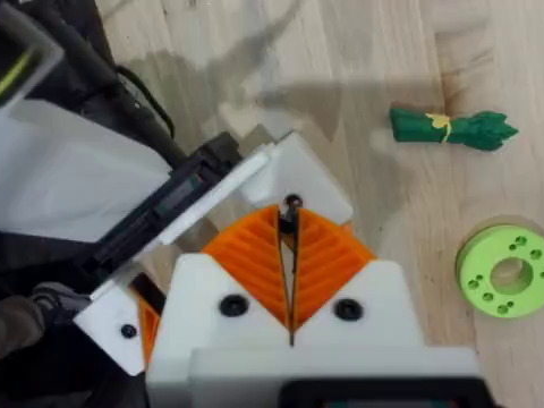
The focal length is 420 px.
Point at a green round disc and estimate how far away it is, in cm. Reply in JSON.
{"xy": [506, 249], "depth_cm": 37.4}
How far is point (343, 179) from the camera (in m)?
0.394
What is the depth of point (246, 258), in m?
0.150
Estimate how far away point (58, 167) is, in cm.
16.1
